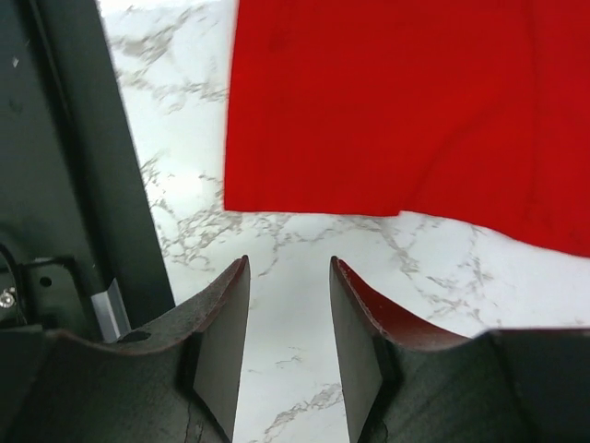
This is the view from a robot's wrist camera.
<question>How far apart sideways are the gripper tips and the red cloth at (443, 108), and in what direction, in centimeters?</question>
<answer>Best guess: 9.6cm right.</answer>
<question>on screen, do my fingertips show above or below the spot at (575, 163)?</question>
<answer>In the photo, the fingertips are below the spot at (575, 163).</answer>
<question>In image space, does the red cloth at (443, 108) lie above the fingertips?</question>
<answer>Yes.</answer>
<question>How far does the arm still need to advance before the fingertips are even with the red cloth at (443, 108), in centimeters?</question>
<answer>11.7cm.</answer>
